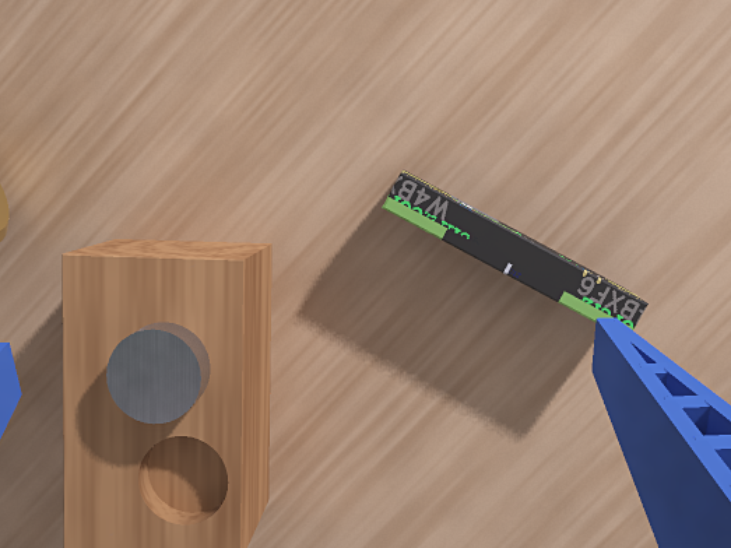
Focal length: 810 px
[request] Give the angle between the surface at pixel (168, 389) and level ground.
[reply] 0 deg
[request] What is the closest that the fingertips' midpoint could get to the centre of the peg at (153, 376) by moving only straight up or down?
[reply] 0.083 metres
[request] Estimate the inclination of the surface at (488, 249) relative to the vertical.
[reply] 90 deg
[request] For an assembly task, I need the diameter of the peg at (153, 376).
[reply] 0.033 metres
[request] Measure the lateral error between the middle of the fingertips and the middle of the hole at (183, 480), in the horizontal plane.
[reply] 0.106 metres
